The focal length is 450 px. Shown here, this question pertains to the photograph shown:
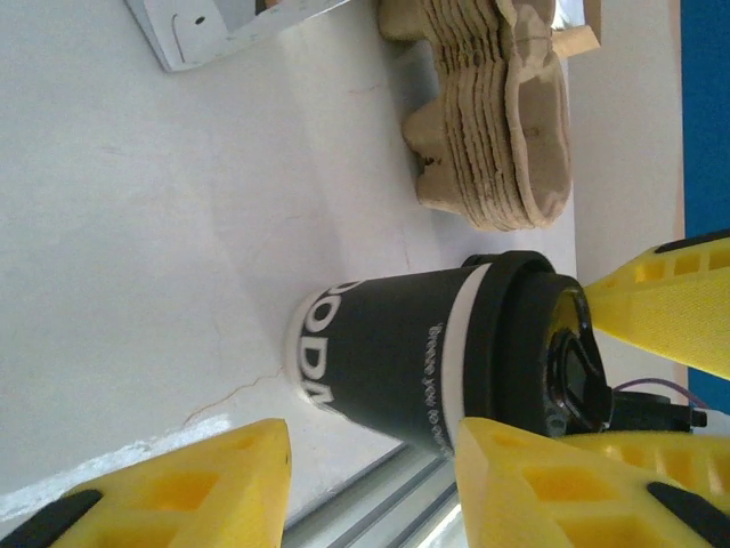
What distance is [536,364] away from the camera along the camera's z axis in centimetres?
13.4

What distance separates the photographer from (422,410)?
15.4cm

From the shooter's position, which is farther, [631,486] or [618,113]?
[618,113]

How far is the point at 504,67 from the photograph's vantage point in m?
0.237

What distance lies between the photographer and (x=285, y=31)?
0.217 meters

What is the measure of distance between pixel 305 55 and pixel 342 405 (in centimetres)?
17.2

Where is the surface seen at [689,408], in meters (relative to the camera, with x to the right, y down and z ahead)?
(0.257, 0.107, 0.352)

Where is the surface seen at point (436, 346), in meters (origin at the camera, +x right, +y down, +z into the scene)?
(0.024, 0.025, 0.152)

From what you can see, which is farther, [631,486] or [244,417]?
[244,417]

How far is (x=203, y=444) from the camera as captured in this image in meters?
0.078

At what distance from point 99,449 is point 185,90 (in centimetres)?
13.6

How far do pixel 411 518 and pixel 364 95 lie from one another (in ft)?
0.892

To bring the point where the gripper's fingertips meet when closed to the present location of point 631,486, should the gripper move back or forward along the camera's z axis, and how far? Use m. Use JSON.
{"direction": "back", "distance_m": 0.031}

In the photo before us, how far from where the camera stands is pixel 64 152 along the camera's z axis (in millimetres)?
143

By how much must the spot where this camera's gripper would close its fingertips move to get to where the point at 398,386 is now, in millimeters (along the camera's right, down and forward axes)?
(10, 6, 68)

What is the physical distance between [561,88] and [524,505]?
30.6cm

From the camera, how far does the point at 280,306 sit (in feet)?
0.699

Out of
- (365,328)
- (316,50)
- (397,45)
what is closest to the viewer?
(365,328)

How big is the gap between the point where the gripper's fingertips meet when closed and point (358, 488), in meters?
0.185

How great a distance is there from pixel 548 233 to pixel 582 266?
0.210m

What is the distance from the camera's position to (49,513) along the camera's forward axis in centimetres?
5.9

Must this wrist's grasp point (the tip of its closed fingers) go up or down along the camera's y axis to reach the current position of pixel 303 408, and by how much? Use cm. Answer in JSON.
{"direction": "down", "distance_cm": 3.2}

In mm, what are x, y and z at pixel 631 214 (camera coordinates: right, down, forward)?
(386, -86, 647)

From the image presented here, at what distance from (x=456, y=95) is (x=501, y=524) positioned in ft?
0.749

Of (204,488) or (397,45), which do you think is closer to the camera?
(204,488)

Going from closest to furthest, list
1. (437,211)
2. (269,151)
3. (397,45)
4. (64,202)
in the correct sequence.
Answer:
(64,202) → (269,151) → (397,45) → (437,211)

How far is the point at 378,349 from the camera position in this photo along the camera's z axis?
17.1cm
